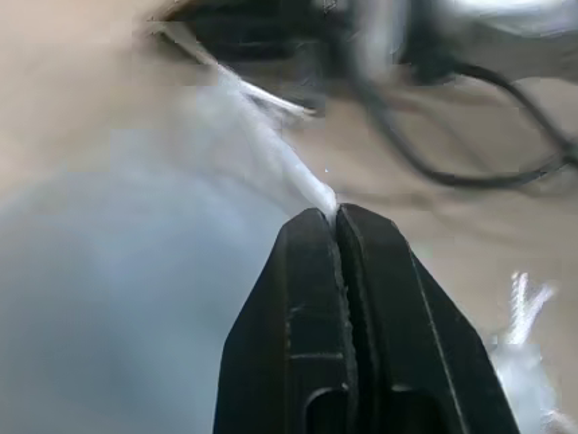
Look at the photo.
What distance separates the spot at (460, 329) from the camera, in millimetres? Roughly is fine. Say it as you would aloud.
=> Sixty-seven millimetres.
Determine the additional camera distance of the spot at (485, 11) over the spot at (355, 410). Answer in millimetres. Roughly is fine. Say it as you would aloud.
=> One hundred fifty-eight millimetres.
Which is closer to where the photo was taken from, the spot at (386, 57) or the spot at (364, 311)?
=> The spot at (364, 311).
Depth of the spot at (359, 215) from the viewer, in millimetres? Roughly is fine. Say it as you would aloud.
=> Ninety-one millimetres.
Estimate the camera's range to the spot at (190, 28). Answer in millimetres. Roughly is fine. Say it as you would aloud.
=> Two hundred seventy-four millimetres.
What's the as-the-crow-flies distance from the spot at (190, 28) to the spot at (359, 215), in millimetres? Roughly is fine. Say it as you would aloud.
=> Two hundred eighteen millimetres.
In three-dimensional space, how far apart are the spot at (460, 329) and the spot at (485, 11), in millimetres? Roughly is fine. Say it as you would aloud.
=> One hundred ninety-three millimetres.
